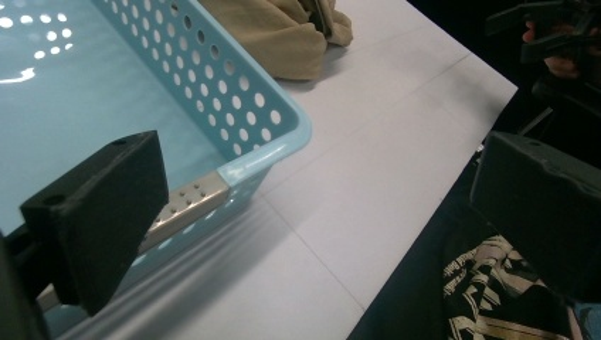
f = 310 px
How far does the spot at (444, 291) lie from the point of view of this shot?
The range from the camera to the spot at (444, 291) is 259 mm.
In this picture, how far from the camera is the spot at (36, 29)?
The camera sees the spot at (36, 29) at a depth of 231 mm.
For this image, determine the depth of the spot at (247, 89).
In this image, the depth of the spot at (247, 89) is roughly 185 mm.
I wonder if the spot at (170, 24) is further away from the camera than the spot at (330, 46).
No.
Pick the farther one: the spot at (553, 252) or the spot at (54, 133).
Between the spot at (54, 133) and the spot at (553, 252), the one that lies farther from the camera is the spot at (54, 133).
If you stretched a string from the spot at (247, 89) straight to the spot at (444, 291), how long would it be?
The spot at (444, 291) lies at a distance from the spot at (247, 89) of about 227 mm.
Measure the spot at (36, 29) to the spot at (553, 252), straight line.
The estimated distance from the spot at (553, 252) to the spot at (36, 29) is 328 mm.
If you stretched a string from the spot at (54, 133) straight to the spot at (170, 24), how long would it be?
distance from the spot at (54, 133) to the spot at (170, 24) is roughly 103 mm
